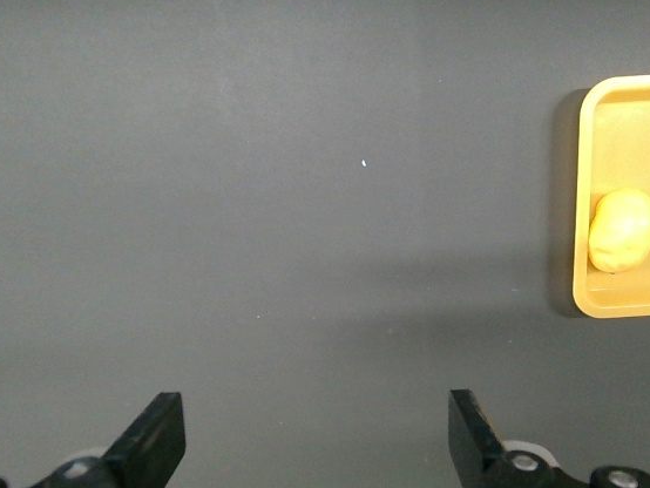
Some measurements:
### What's the camera's distance to the spot at <421, 244>? Use mm.
525

### Is the spot at <0, 291> more in the foreground than the potato seen at <623, 230>?
No

### Depth estimate for the spot at <26, 123>, please. Use mm.
520

### From this vantage point, how far off is the spot at <272, 187>? Use mm.
520

